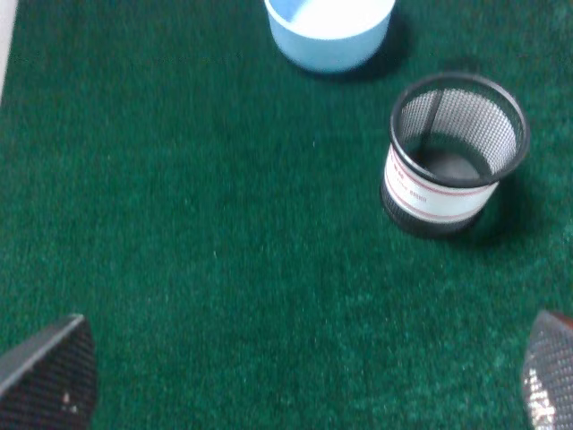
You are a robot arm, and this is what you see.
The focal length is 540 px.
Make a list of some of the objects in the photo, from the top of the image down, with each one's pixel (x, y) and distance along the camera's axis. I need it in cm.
- light blue bowl: [322, 45]; 44.7 cm
- black mesh pen holder: [454, 136]; 42.1 cm

